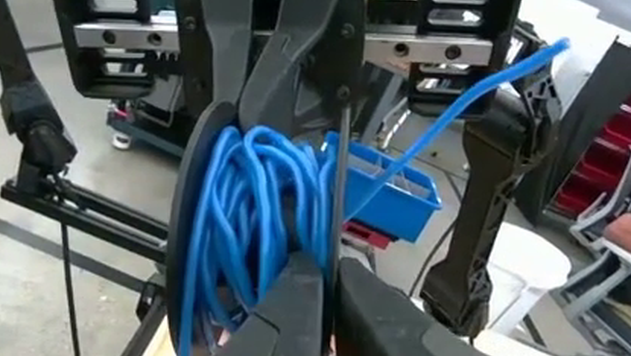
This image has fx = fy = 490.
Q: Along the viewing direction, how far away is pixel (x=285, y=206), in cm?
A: 11.2 centimeters.
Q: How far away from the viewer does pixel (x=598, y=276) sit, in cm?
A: 207.0 centimeters.
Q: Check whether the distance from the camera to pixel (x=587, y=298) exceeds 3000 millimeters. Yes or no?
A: No.
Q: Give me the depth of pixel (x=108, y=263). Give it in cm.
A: 176.6 centimeters.
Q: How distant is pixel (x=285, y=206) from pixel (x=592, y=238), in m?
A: 3.748 meters.
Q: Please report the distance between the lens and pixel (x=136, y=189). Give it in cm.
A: 227.9 centimeters.
